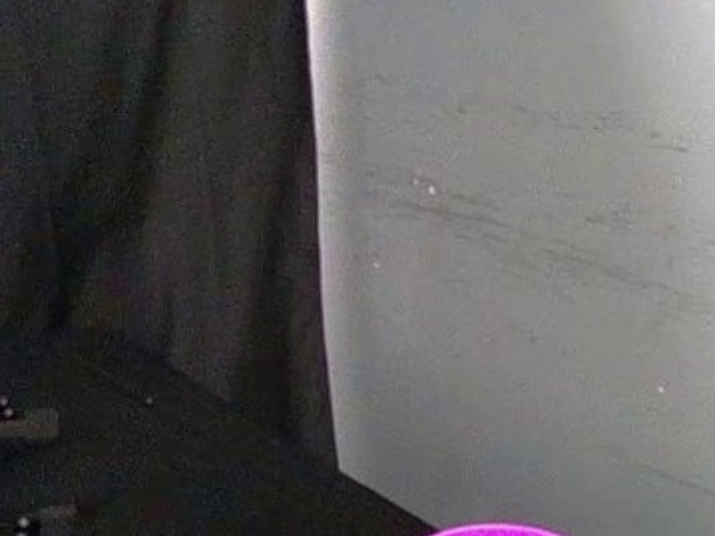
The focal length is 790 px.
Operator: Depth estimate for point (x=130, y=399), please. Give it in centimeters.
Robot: 78.2
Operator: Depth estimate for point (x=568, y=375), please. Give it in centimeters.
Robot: 82.5
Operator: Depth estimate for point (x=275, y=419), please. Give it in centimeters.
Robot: 103.9
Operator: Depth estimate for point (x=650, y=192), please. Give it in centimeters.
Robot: 72.1
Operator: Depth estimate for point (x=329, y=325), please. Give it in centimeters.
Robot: 110.9
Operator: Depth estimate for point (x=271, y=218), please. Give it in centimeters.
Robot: 99.3
